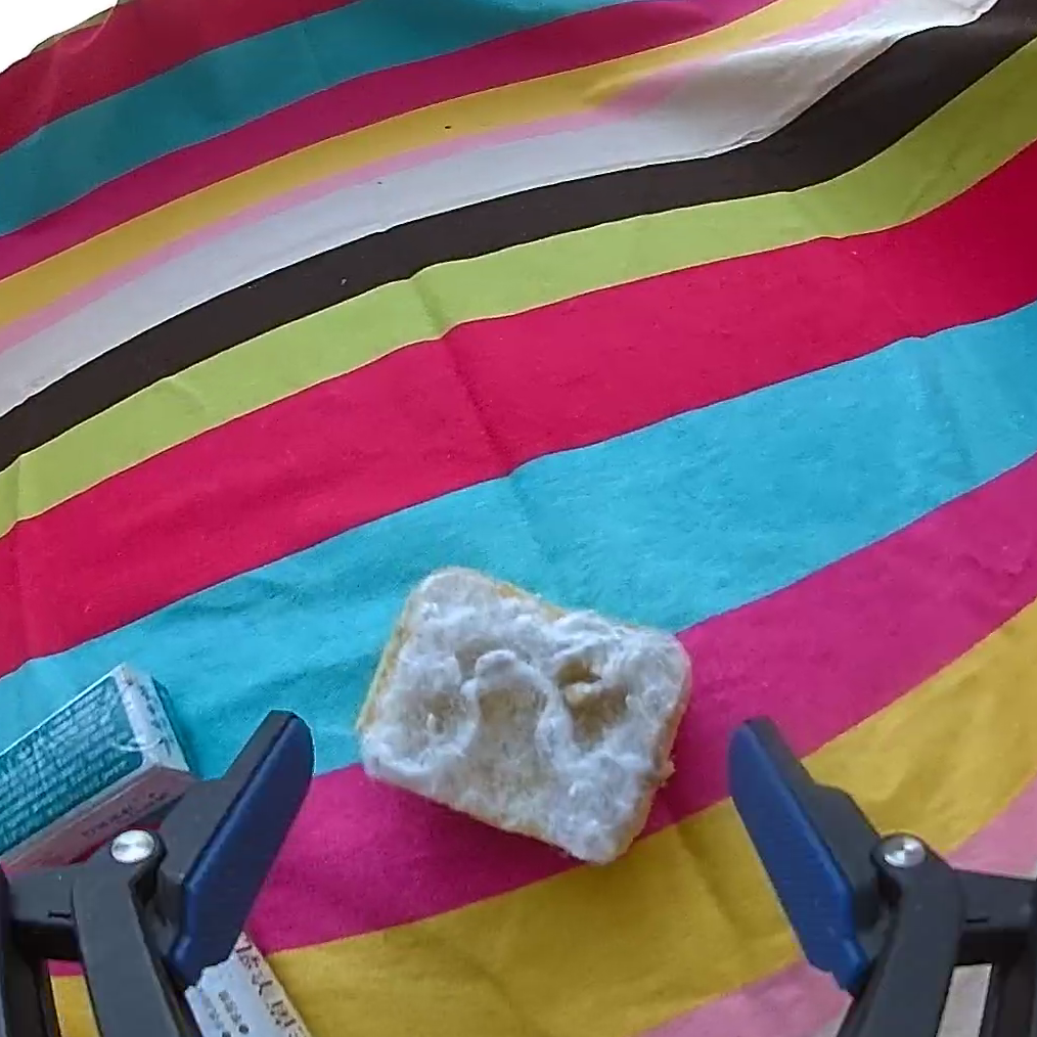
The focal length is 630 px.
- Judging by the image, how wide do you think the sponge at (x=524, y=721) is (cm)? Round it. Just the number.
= 6
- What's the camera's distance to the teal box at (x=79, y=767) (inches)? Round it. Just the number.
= 5
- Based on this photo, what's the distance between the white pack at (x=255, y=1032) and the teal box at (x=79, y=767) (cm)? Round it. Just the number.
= 8
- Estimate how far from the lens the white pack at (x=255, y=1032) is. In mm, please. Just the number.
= 95
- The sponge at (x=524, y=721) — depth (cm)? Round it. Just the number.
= 12
